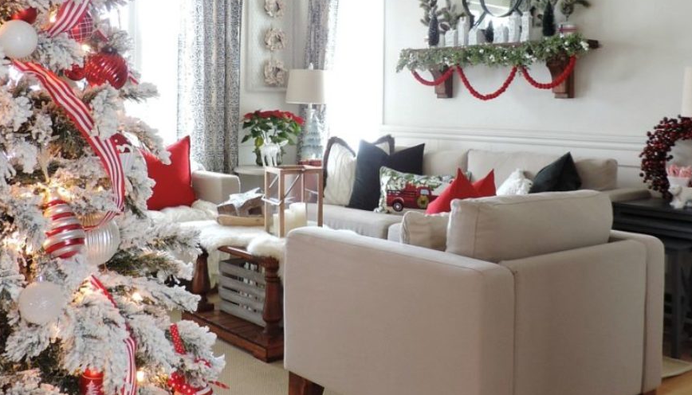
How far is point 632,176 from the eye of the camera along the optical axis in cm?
469

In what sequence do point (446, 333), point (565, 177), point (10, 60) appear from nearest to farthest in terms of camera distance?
point (10, 60) → point (446, 333) → point (565, 177)

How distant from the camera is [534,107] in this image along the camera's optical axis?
5.24 metres

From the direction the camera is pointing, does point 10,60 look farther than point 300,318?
No

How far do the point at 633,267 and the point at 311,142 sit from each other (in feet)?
13.6

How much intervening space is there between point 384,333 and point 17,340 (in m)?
1.34

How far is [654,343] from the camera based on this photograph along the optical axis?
2806mm

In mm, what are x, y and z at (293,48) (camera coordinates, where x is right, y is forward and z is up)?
(-442, 6745, 1258)

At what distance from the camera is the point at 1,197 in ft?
4.62

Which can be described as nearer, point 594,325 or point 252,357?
point 594,325

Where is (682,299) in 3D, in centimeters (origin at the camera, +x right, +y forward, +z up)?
(165, 396, -50)

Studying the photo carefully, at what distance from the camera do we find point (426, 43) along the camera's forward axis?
589 centimetres

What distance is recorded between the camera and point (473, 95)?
548 cm

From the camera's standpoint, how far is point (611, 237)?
2.83 m

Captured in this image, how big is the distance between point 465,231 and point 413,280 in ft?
0.72

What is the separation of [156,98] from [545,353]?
142 centimetres

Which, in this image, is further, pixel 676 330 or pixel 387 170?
pixel 387 170

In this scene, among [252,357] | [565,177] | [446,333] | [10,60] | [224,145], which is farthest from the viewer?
[224,145]

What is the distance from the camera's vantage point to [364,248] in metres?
2.59

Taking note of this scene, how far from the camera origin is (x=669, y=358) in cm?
374

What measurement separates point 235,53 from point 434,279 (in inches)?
169

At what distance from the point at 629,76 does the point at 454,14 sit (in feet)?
4.59

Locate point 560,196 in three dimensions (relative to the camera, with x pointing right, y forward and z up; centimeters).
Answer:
(70, 263, 0)
